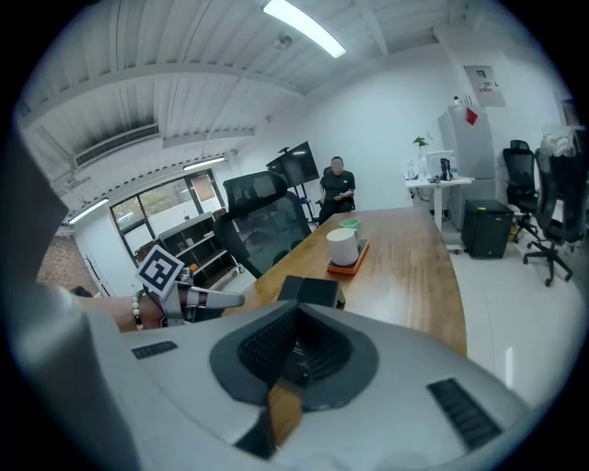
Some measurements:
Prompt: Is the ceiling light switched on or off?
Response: The ceiling light is switched on.

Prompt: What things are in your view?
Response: I can see a wooden table, a white cup, a green cup-like item, a tray, office chairs, a screen on a stand, a seated person, a fridge, a white desk, shelves and a black-and-white square tag.

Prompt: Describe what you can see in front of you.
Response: A bright white office with a wooden table holding a pale cup on an orange-edged tray, a person in dark clothes sitting in the background, and black office chairs around the room.

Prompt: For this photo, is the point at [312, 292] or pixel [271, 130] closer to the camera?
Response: the point at [312, 292]

